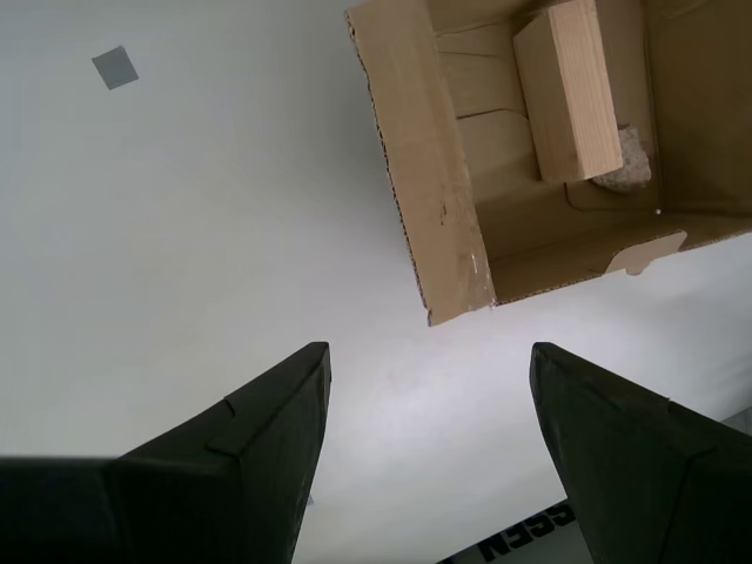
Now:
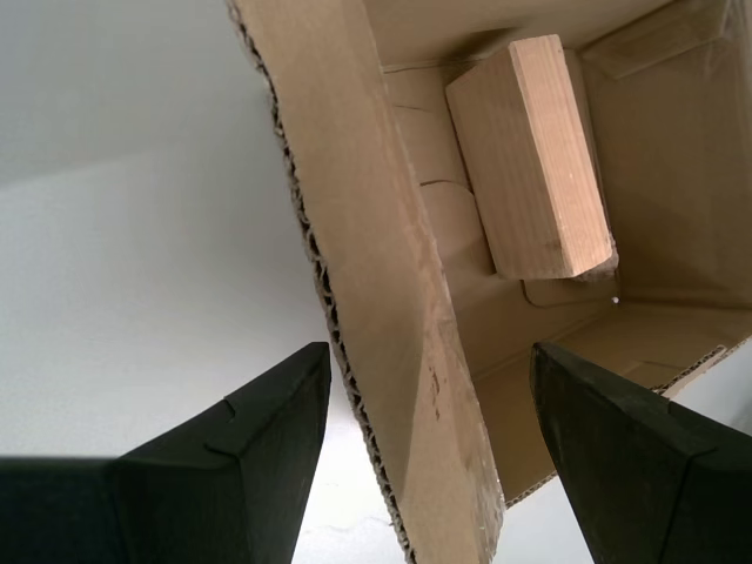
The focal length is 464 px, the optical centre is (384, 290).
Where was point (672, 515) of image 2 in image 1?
on the gripper
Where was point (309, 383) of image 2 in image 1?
on the gripper
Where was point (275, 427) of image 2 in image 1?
on the gripper
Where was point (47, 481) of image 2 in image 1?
on the gripper
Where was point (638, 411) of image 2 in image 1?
on the gripper
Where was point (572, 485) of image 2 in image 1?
on the gripper
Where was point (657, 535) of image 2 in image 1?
on the gripper
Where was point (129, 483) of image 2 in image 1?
on the gripper
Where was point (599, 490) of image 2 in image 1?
on the gripper
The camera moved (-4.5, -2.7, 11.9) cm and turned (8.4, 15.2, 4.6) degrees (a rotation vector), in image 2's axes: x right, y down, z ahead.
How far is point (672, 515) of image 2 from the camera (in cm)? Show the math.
In image 1: it moves with the camera, so can't triangulate
Estimated depth ≈ 6.1 cm
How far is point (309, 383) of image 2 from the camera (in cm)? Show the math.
In image 1: it moves with the camera, so can't triangulate
Estimated depth ≈ 8.5 cm
